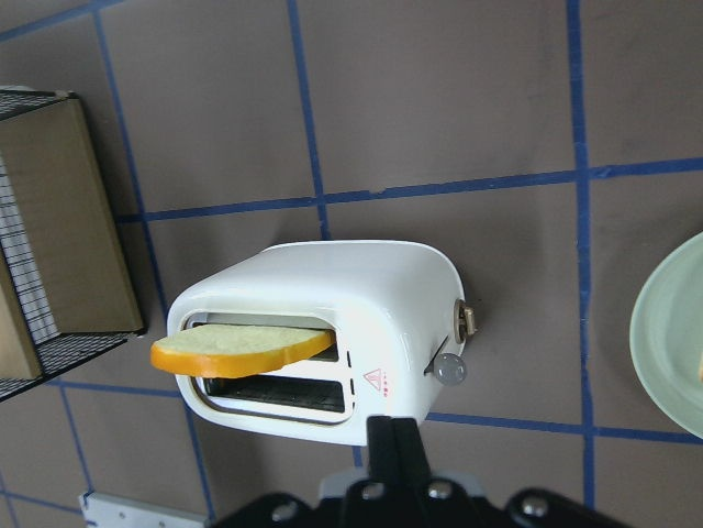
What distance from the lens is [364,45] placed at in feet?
1.53

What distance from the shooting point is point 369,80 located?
47.5 centimetres

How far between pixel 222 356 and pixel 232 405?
0.13 m

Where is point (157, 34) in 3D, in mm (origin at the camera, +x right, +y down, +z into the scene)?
(-211, -246, 547)

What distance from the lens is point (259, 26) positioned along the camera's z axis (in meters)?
0.50

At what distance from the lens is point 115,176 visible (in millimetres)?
619

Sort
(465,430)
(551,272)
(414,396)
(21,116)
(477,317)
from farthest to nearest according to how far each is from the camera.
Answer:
1. (21,116)
2. (465,430)
3. (477,317)
4. (551,272)
5. (414,396)

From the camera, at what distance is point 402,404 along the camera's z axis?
14.18 inches

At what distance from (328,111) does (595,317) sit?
312mm

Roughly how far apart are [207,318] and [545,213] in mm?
301

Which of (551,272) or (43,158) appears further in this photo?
(43,158)

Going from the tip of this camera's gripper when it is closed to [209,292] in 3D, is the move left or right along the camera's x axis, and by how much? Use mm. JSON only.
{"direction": "left", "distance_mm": 127}

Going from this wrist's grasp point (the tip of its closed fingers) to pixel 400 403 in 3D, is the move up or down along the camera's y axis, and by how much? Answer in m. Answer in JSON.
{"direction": "down", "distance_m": 0.040}

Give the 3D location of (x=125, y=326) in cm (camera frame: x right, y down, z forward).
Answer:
(-29.3, 8.0, 65.7)

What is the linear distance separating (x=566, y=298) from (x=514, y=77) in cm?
19.8

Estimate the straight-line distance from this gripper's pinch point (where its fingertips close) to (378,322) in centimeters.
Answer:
19.5

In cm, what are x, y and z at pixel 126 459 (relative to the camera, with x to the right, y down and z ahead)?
(-33.6, 28.9, 75.5)

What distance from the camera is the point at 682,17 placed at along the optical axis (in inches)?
14.77

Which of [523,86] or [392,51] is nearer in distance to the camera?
[523,86]

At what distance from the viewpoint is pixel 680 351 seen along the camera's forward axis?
42.8 centimetres

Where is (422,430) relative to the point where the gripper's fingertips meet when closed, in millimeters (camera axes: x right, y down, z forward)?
(62, 121, 390)

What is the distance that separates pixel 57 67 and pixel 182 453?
1.705 feet

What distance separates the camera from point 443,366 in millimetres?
366

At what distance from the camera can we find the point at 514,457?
0.52 meters

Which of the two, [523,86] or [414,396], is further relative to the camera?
[523,86]

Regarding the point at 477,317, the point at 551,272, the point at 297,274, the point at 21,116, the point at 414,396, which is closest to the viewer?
the point at 414,396

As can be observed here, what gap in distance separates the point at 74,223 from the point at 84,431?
33.9 cm
